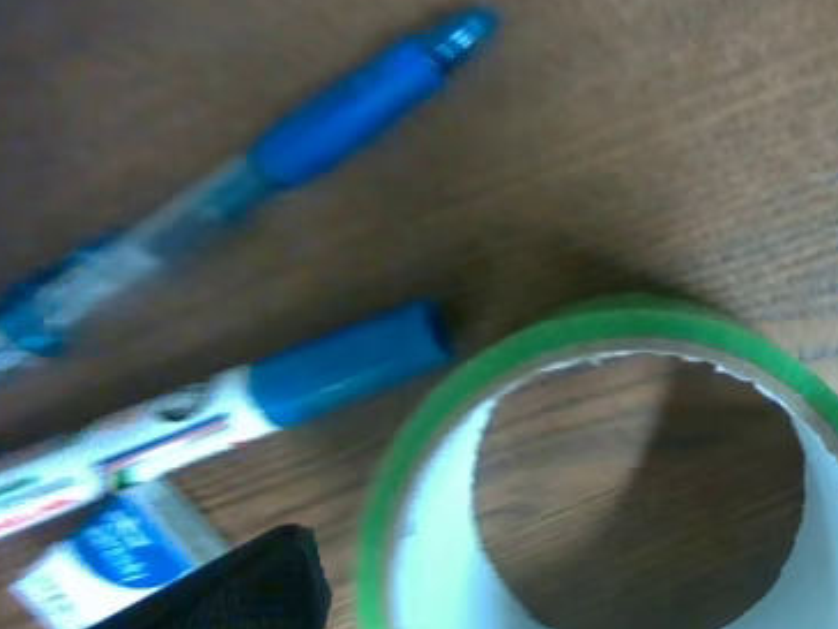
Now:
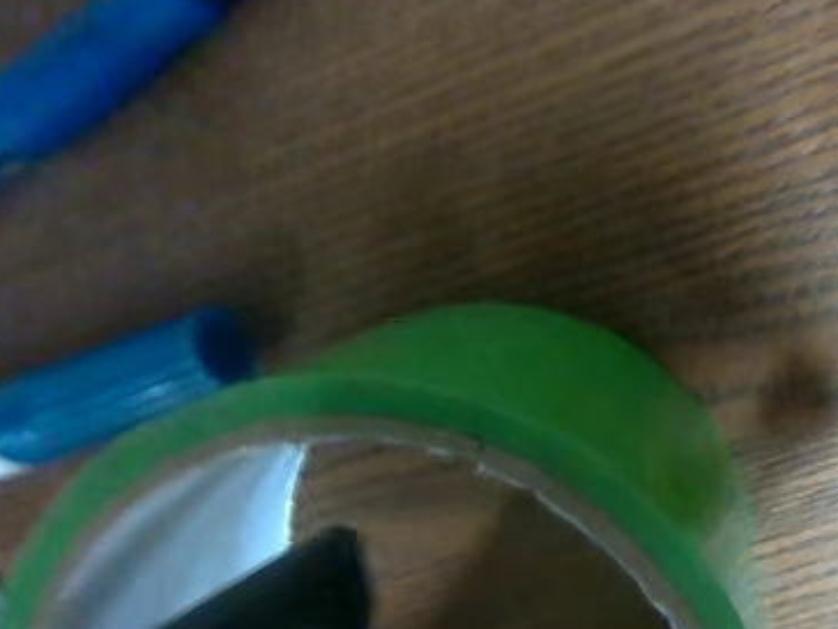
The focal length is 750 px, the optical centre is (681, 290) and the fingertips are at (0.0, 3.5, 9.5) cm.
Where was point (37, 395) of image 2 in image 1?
[298, 369]
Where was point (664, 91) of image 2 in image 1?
[764, 138]
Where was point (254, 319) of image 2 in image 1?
[452, 310]
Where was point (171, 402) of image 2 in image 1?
[400, 371]
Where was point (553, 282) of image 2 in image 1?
[686, 275]
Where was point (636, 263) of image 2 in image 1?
[746, 261]
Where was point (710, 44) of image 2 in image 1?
[796, 105]
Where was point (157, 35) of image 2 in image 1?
[402, 95]
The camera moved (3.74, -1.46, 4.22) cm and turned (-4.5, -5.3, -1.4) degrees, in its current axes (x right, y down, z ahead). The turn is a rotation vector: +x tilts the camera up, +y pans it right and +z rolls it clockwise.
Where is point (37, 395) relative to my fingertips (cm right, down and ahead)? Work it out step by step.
In image 1: (298, 369)
Lens distortion: small
Without the rotation = (298, 369) rotated by (4.5, 5.3, 1.4) degrees = (382, 300)
Parallax in x = 382 - 37 = 345 px
Pixels from centre = 382 - 681 = -299 px
Depth = (focal length · move right - pixels from centre · move ahead) / parallax = (750 · 3.74 - (-299) · 4.22) / 345 = (2805 - (-1261.78)) / 345 = 4066.78 / 345 = 11.8 cm
Right of the camera ≈ -10.3 cm
Down from the camera ≈ 1.7 cm
From the fingertips = (right, down, depth) - fingertips = (-10.3, 1.7, 11.8) - (0.0, 3.5, 9.5) = (-10.3, -1.8, 2.3) cm
Between the fingers? no
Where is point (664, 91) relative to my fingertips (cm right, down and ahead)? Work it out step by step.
In image 1: (764, 138)
Lens distortion: small
Without the rotation = (764, 138) rotated by (4.5, 5.3, 1.4) degrees = (842, 76)
Parallax in x = 842 - 664 = 178 px
Pixels from centre = 842 - 681 = 161 px
Depth = (focal length · move right - pixels from centre · move ahead) / parallax = (750 · 3.74 - 161 · 4.22) / 178 = (2805 - 679.42) / 178 = 2125.58 / 178 = 11.9 cm
Right of the camera = (x - centre x) · depth / focal length = (664 - 681) · 11.9 / 750 = -0.3 cm
Down from the camera = (y - centre y) · depth / focal length = (91 - 290) · 11.9 / 750 = -3.2 cm
From the fingertips = (right, down, depth) - fingertips = (-0.3, -3.2, 11.9) - (0.0, 3.5, 9.5) = (-0.3, -6.7, 2.4) cm
Between the fingers? no
